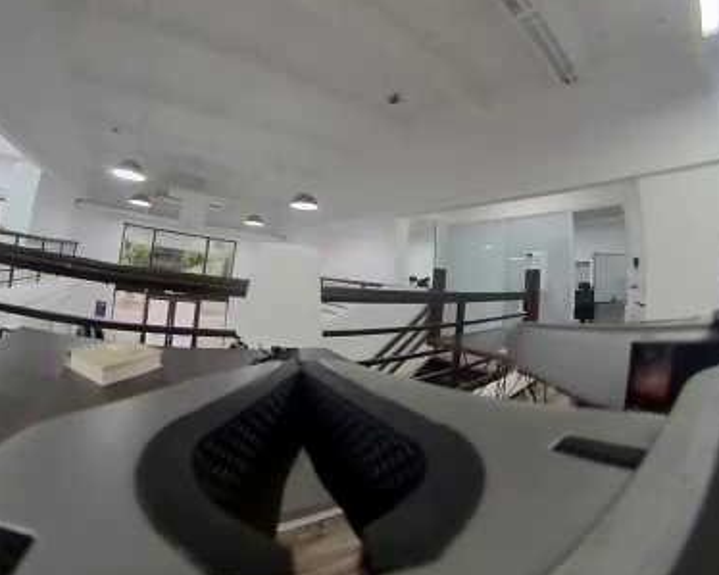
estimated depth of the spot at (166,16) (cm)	169
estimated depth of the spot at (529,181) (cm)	354
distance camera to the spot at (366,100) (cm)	367
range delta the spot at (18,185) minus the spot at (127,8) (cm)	108
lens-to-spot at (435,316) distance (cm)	451
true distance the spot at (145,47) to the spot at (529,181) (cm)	518
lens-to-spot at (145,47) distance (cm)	201
